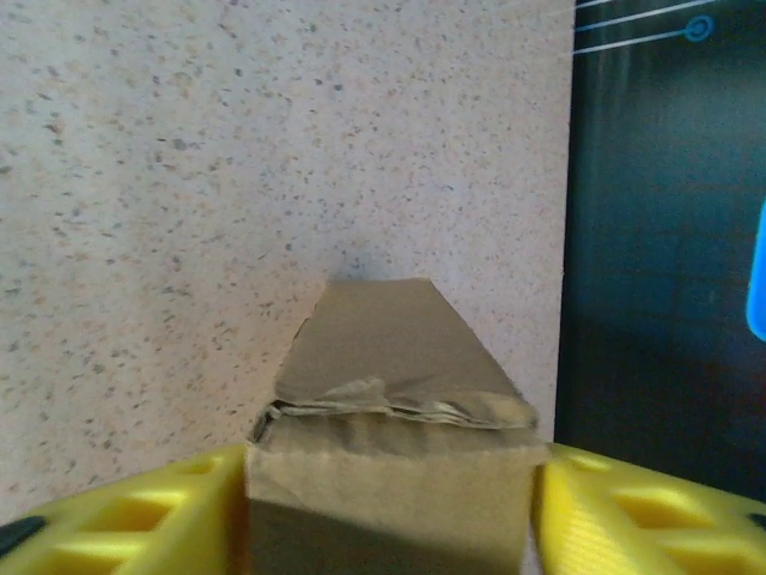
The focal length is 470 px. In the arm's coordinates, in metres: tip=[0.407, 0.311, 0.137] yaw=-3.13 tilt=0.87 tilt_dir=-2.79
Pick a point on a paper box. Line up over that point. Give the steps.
Paper box: at (389, 359)
Where the gripper would land: (391, 466)
Offset right in the image ≈ 0.010 m
Offset up in the image ≈ 0.018 m
Image right, in the arm's axes = (cos(yaw), sin(yaw)) = (cos(-3.13), sin(-3.13)) = (-1.000, -0.012)
Image up, in the arm's axes = (-sin(yaw), cos(yaw)) = (0.012, -1.000)
Move = offset right * image right + offset up * image up = 0.010 * (-1.000, -0.012) + 0.018 * (0.012, -1.000) = (-0.010, -0.018) m
Target = tip + move = (0.407, 0.311) + (-0.010, -0.018) = (0.397, 0.293) m
Distance to move = sqrt((-0.010)^2 + (-0.018)^2) = 0.021 m
Lined up to begin with (within 0.02 m)? 0.021 >= 0.02, so no
